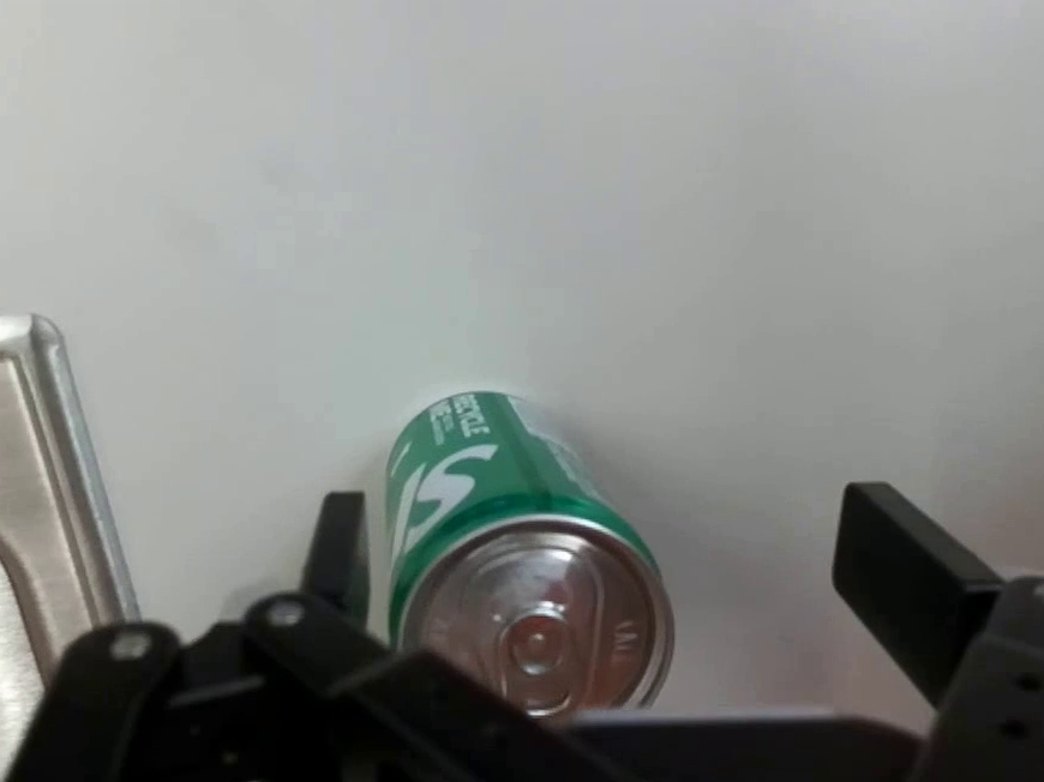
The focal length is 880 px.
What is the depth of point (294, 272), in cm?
25.6
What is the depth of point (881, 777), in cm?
8.7
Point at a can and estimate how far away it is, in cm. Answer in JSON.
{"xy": [478, 481], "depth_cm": 19.4}
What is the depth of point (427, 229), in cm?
25.5
